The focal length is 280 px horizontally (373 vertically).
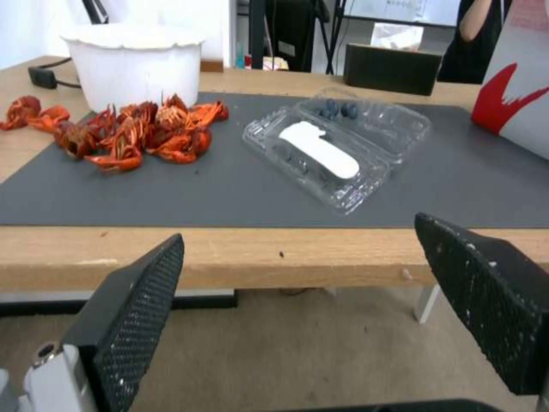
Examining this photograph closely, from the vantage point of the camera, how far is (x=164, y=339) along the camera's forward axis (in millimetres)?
1109

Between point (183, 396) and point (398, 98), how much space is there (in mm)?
988

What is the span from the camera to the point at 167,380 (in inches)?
39.29

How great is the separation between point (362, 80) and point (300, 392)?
819 millimetres

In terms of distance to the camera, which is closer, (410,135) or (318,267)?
(318,267)

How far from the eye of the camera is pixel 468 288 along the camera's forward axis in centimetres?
8.7

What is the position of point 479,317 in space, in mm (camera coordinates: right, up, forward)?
(61, -24, 83)

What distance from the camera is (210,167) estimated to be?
1.205ft

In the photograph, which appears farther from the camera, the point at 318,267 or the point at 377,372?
the point at 377,372

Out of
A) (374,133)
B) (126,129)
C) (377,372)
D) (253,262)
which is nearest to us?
(253,262)

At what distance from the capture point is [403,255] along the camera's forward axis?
274mm

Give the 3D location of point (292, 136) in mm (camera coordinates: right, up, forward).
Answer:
(23, 81, 409)

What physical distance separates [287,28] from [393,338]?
1.89 meters

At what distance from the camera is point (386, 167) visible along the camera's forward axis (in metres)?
0.38

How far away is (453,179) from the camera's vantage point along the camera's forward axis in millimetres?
398

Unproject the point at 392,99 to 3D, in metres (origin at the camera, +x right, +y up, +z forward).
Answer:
(0.299, 0.214, 0.716)

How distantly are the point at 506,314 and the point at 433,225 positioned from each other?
0.121 ft

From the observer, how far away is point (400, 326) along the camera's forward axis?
1246mm

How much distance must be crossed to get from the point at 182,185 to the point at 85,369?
0.914 feet

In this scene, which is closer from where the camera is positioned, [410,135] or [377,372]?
[410,135]

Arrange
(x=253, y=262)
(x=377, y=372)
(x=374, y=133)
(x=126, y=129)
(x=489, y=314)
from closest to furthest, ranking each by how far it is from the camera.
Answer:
(x=489, y=314) < (x=253, y=262) < (x=126, y=129) < (x=374, y=133) < (x=377, y=372)

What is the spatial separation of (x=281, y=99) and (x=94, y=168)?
15.66 inches

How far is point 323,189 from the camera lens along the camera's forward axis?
34.2cm
